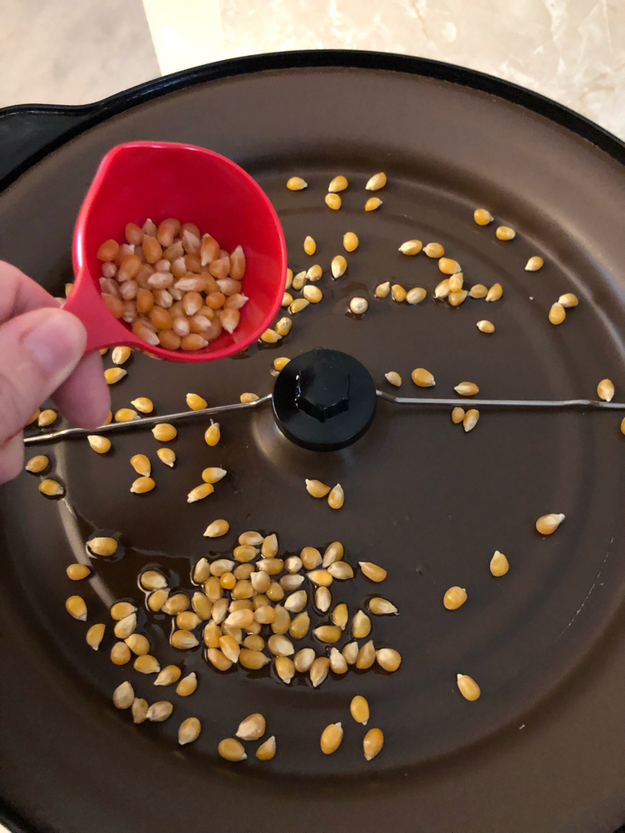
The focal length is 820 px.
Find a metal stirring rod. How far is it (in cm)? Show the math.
Location: (141, 421)
Edge pixels: (24, 441), (271, 396)
Size in pixels = sqrt((271 - 24)**2 + (441 - 396)**2) = 251 px
Real size ~ 9.0 cm
Distance = focal length * real size / size in pixels = 820 * 9.0 / 251 = 29.4 cm
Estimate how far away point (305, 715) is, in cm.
26.5
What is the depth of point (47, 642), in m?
0.272
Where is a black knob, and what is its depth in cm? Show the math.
Location: (324, 400)
Edge pixels: (275, 416), (373, 384)
Size in pixels = sqrt((373 - 275)**2 + (416 - 384)**2) = 103 px
Real size ~ 3.6 cm
Distance = focal length * real size / size in pixels = 820 * 3.6 / 103 = 28.7 cm
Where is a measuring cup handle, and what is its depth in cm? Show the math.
Location: (95, 316)
Edge pixels: (74, 281), (114, 344)
Size in pixels = sqrt((114 - 74)**2 + (344 - 281)**2) = 75 px
Real size ~ 2.2 cm
Distance = focal length * real size / size in pixels = 820 * 2.2 / 75 = 24.1 cm
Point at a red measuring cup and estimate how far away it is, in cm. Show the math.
Location: (187, 202)
Edge pixels: (82, 207), (285, 268)
Size in pixels = sqrt((285 - 82)**2 + (268 - 207)**2) = 212 px
Real size ~ 7.1 cm
Distance = focal length * real size / size in pixels = 820 * 7.1 / 212 = 27.5 cm
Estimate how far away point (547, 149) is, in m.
0.323
